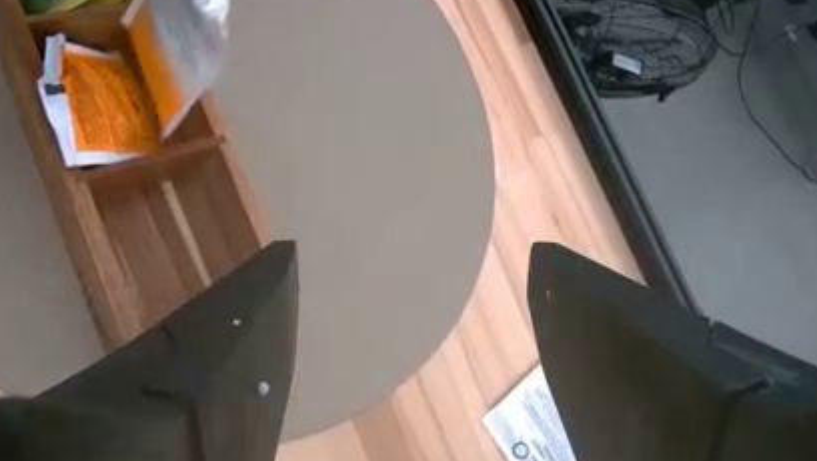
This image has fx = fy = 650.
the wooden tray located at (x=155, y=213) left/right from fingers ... Left by 11.4 cm
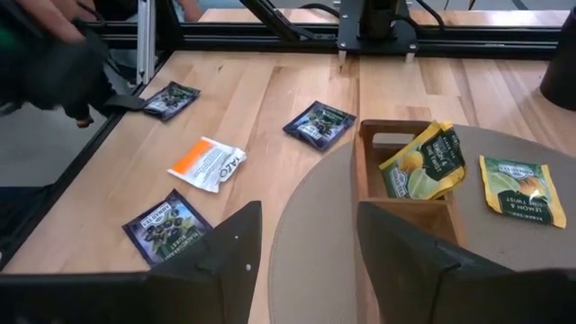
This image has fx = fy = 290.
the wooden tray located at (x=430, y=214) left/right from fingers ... Right by 11.4 cm
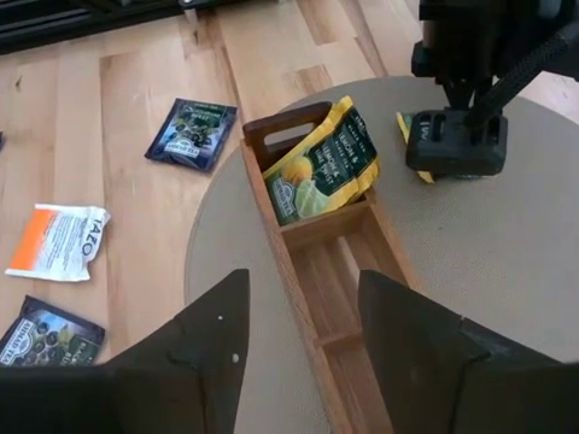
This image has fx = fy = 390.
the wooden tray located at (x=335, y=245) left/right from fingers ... Right by 3.8 cm
